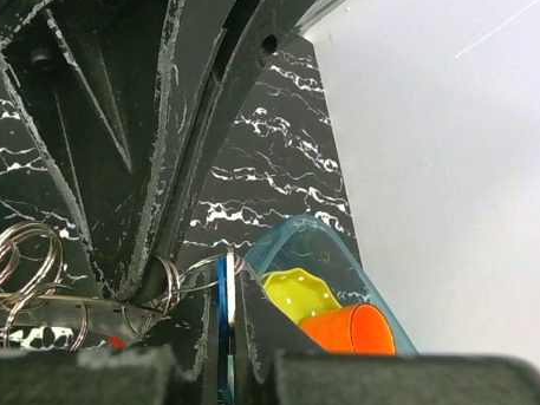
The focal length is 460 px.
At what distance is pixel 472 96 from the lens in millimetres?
691

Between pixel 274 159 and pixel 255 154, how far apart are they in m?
0.041

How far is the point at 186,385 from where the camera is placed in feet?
0.136

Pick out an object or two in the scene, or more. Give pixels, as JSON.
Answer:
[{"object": "small steel split ring", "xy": [166, 280]}]

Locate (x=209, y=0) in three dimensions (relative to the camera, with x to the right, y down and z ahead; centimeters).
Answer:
(-1.4, -4.7, 10.7)

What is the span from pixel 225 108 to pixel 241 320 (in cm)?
6.0

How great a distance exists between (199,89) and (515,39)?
67.5 centimetres

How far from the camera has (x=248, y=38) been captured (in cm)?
12.2

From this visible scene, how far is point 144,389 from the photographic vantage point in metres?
0.032

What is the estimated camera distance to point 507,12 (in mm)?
672

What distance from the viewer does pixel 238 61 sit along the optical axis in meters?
0.123

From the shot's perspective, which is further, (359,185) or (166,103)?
(359,185)

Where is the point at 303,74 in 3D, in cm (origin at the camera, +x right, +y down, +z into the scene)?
(5.8, -22.9, 84.4)

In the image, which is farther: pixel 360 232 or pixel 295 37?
pixel 295 37

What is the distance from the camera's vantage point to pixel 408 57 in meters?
0.772

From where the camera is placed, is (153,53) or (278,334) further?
(153,53)

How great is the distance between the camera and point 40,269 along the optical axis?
36.8 cm

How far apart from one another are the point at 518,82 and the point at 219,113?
0.645 meters
